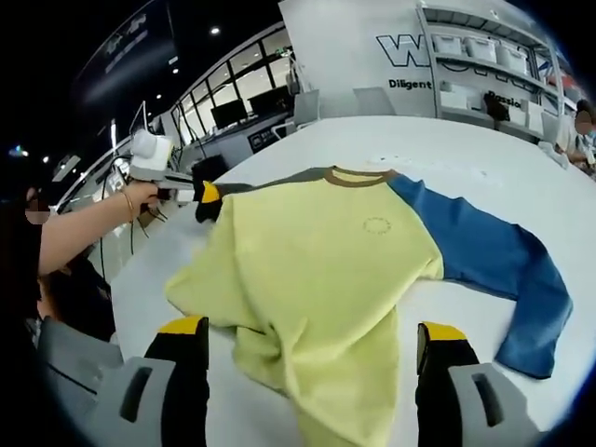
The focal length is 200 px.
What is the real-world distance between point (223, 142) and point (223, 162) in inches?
11.29

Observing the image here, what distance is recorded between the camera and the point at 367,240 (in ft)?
0.71

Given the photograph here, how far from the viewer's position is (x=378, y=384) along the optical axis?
0.343 ft

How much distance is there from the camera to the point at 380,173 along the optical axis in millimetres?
324

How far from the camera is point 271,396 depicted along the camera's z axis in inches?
4.53

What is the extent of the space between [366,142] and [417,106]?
210.8cm

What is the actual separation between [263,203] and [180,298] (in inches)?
8.11

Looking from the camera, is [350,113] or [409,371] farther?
[350,113]

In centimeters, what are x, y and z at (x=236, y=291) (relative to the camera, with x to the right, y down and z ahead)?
(-8.1, 6.5, 20.2)

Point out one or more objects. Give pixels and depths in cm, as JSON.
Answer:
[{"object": "chest", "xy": [376, 225], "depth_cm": 22.9}, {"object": "garment", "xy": [317, 251], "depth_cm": 22.1}]

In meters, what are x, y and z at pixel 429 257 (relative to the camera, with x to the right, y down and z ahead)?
(0.117, 0.023, 0.165)

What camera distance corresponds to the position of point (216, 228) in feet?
1.04

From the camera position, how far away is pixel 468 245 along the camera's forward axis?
167 millimetres

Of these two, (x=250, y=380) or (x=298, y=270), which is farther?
(x=298, y=270)

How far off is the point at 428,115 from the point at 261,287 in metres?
2.58

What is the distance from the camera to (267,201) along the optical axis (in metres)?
0.33

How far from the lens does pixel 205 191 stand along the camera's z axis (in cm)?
30.0
